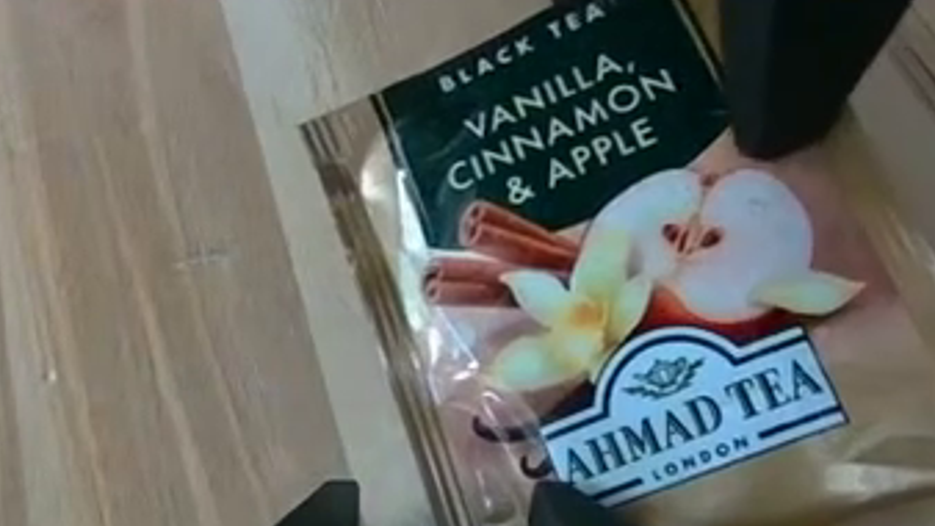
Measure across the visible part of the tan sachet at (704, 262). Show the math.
Actual size: about 6.3 cm
Edges: (395, 369), (889, 199)
Size in the image = sqrt((889 - 395)^2 + (369 - 199)^2) = 522 px
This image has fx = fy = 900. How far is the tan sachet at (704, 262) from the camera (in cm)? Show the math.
Distance from the camera = focal length * actual size / size in the image = 900 * 6.3 / 522 = 10.9 cm
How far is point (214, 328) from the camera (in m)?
0.120
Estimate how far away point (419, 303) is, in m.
0.115
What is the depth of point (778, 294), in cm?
10.4
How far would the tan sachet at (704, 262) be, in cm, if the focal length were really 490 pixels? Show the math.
Distance from the camera = focal length * actual size / size in the image = 490 * 6.3 / 522 = 5.9 cm
